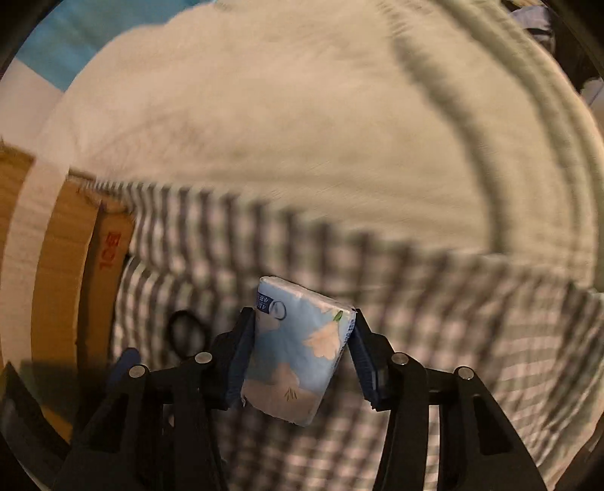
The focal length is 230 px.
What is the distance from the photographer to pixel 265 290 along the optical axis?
0.11 meters

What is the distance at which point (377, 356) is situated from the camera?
3.14 inches

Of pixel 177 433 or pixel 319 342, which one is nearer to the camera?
pixel 177 433

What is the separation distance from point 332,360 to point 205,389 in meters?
0.06

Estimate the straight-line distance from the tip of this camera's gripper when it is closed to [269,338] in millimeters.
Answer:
30

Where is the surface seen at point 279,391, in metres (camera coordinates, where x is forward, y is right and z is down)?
(0.102, -0.011, 0.069)

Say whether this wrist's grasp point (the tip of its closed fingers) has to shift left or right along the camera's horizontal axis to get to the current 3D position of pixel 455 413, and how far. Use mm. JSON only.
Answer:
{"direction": "right", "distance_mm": 50}

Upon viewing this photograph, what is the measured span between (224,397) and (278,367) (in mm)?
41

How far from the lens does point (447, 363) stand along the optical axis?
0.10 m

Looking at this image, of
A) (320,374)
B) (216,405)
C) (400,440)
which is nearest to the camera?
(400,440)

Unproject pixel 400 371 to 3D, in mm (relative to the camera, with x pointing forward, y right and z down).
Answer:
(70, 35, 42)

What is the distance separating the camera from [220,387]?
0.07m

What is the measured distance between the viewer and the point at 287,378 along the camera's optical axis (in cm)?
10.1

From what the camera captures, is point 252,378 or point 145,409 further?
point 252,378

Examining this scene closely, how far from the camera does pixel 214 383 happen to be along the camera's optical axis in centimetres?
6.8

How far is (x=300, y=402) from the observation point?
0.323ft

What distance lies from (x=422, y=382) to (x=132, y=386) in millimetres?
100

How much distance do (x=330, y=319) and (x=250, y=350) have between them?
4.0 cm

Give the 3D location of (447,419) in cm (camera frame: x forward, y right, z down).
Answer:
(5.3, 5.1, 5.8)

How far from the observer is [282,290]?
103mm

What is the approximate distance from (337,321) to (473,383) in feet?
0.21

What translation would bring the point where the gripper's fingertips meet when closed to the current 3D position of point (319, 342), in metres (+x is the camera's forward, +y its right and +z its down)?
(-0.031, 0.007, 0.003)

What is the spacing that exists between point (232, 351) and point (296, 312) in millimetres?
33

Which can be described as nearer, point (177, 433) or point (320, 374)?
point (177, 433)

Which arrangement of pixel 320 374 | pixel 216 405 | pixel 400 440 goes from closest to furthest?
pixel 400 440 → pixel 216 405 → pixel 320 374

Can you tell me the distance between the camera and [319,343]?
9.8cm
